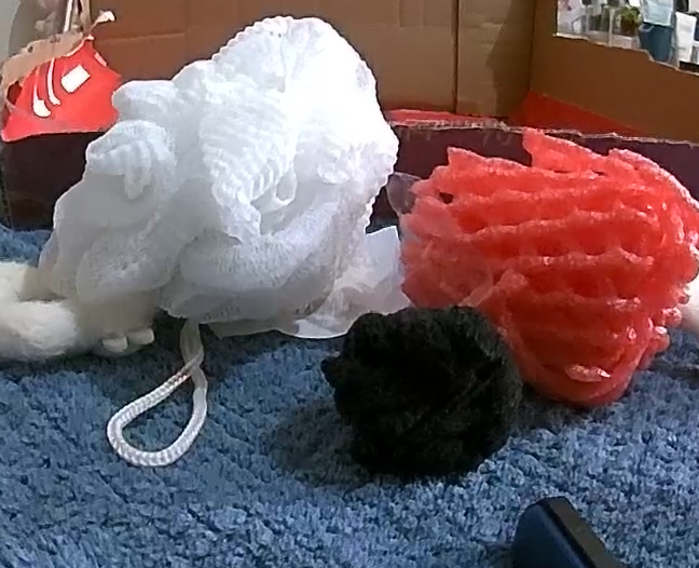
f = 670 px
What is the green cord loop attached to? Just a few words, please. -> The cord is white, on a mesh puff.
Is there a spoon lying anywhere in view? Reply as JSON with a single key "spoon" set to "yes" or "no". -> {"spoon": "no"}
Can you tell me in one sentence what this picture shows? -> A white mesh bath puff with a cord loop, a fuzzy black ball and a red foam net bundle sit on a blue, towel-like surface in front of some cardboard.
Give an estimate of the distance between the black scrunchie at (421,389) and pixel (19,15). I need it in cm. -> Estimated: 144 cm.
